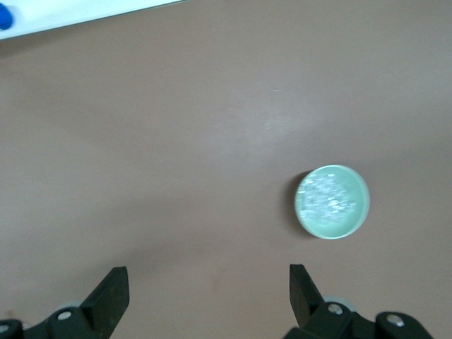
[INFO] the pale green bowl at [320, 227] depth (cm): 52.1
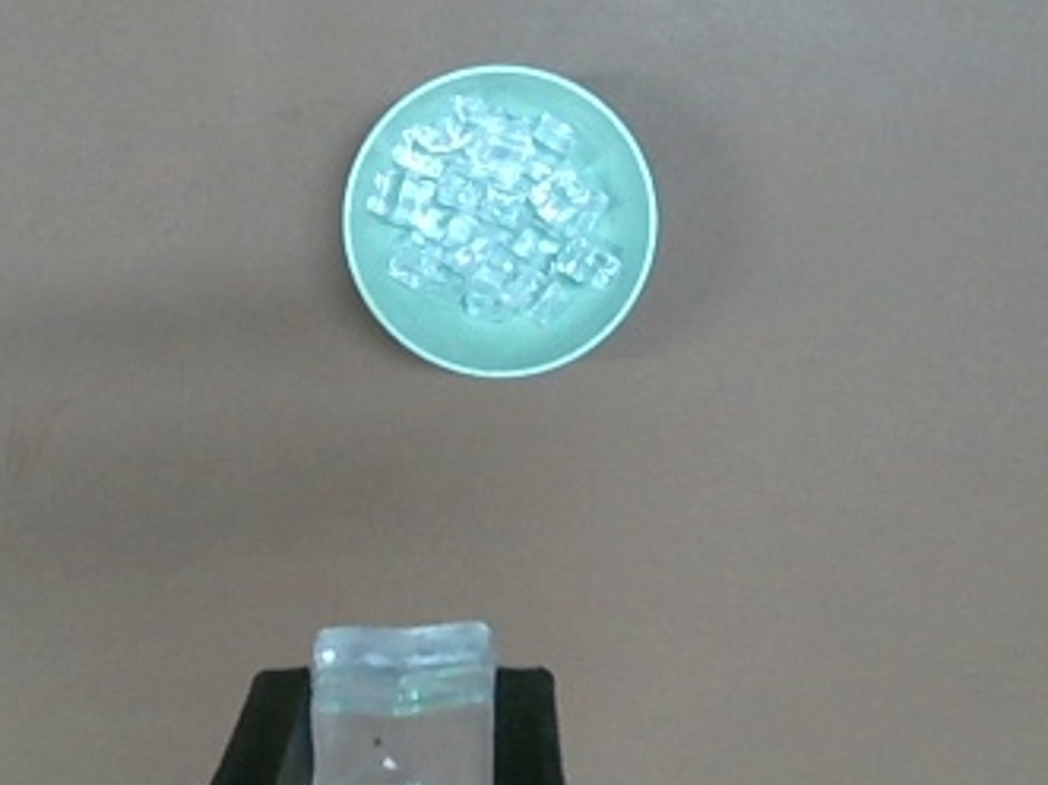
[INFO] the ice at [400, 694] depth (cm): 14.4
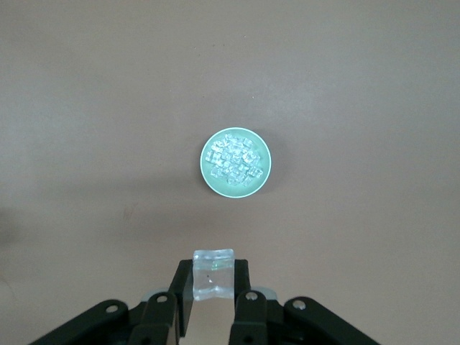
[INFO] the ice at [213, 265] depth (cm): 14.4
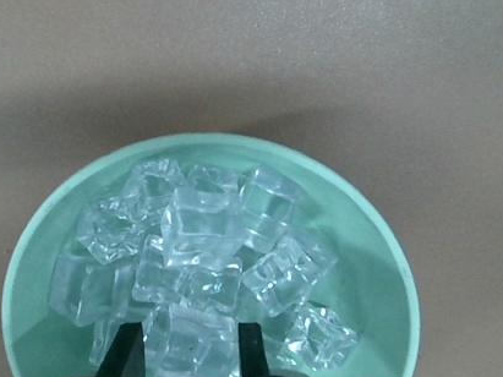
[INFO] the ice cube at [108, 230] depth (cm): 17.3
